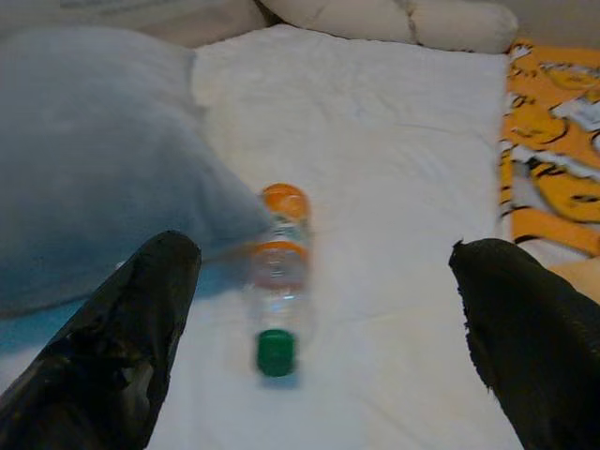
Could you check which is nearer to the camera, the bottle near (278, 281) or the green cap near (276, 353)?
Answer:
The green cap.
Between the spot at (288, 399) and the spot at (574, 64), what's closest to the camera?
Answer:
The spot at (288, 399).
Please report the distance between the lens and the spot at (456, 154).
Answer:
Roughly 55.3 centimetres.
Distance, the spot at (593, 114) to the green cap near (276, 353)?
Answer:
Roughly 71.0 centimetres.
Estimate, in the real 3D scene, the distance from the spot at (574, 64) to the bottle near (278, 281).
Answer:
Roughly 93.7 centimetres.
